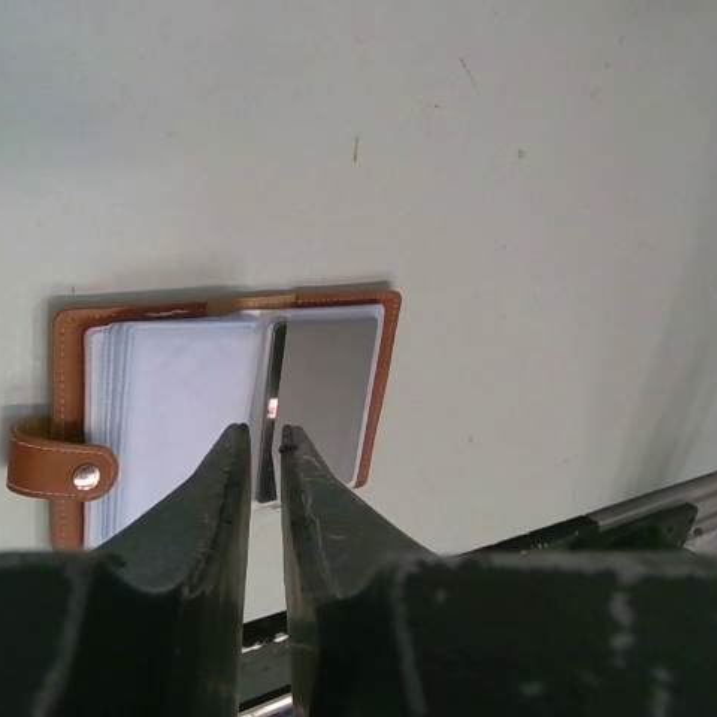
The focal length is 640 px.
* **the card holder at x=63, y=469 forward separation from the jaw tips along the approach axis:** 1.3 inches
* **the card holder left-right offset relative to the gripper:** left by 2.8 inches
